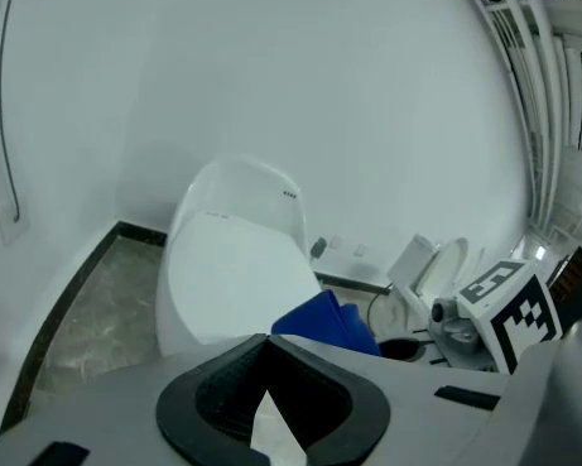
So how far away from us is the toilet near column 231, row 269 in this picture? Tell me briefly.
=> Close to 36.4 centimetres.
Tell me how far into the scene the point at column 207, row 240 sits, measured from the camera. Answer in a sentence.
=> Its depth is about 39.5 centimetres.
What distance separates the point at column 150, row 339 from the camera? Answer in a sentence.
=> I'd say 49.0 centimetres.
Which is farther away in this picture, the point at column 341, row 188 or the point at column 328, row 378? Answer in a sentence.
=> The point at column 341, row 188 is the farther one.
